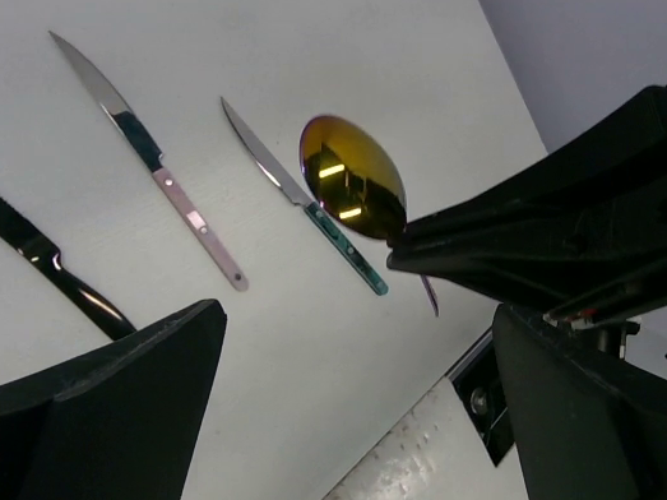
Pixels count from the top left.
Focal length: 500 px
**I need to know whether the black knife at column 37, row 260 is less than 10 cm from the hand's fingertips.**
nope

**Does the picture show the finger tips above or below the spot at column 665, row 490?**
above

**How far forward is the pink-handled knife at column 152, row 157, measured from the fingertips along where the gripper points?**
21.9 cm

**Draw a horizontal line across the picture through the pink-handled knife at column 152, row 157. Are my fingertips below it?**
yep

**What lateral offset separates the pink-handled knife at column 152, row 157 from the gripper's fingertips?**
16.9 cm left

